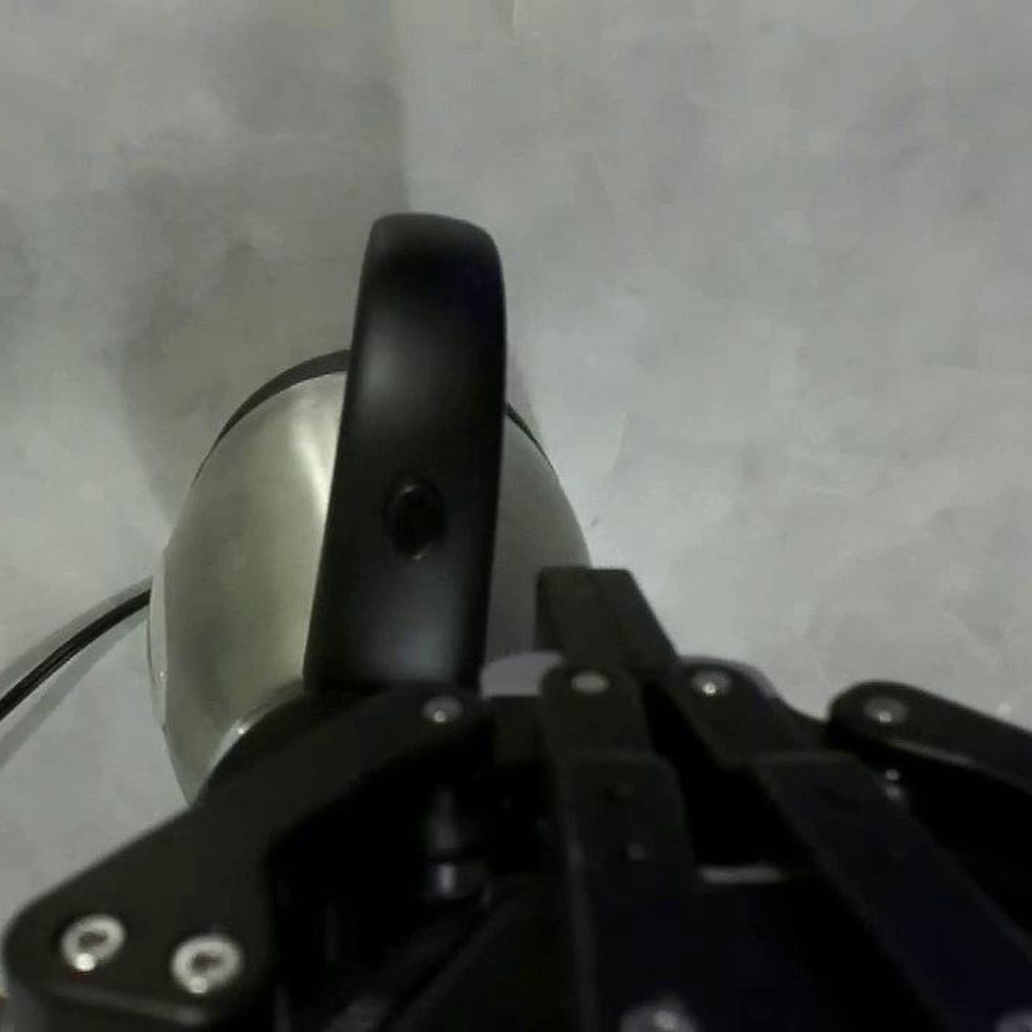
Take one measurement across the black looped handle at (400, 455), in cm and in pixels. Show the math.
Real size ~ 3.8 cm
Opposite edges: (338, 447), (501, 470)
Size in pixels = sqrt((501 - 338)**2 + (470 - 447)**2) = 165 px
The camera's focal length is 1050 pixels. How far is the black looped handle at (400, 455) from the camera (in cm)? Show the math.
Distance from the camera = focal length * real size / size in pixels = 1050 * 3.8 / 165 = 24.2 cm
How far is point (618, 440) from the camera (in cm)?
46.3
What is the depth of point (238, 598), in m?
0.287
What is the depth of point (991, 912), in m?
0.081
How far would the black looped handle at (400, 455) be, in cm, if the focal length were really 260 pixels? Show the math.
Distance from the camera = focal length * real size / size in pixels = 260 * 3.8 / 165 = 6.0 cm
